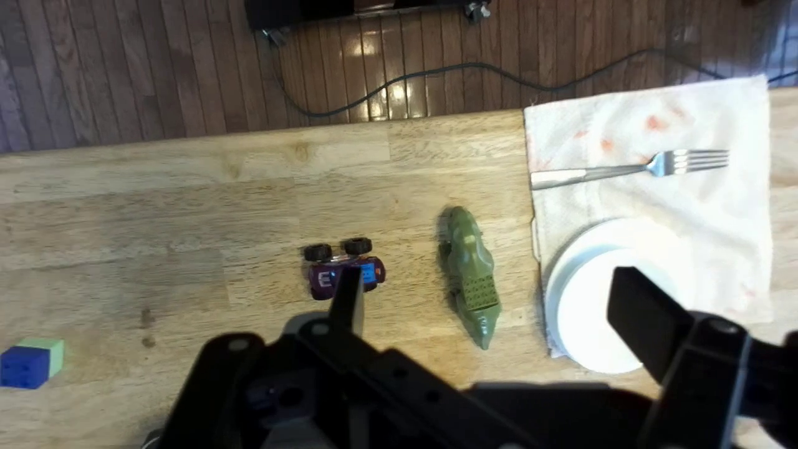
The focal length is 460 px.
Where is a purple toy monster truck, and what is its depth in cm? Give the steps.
Pixel: (328, 264)
Opposite edges: (308, 274), (379, 260)
Span in pixels = sqrt((379 - 308)^2 + (274 - 260)^2) = 72 px
True span ≈ 7.0 cm
Depth = focal length * true span / span in pixels = 460 * 7.0 / 72 = 44.7 cm
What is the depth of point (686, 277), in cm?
50.0
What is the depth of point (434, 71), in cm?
132.4
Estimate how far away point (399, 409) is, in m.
0.082
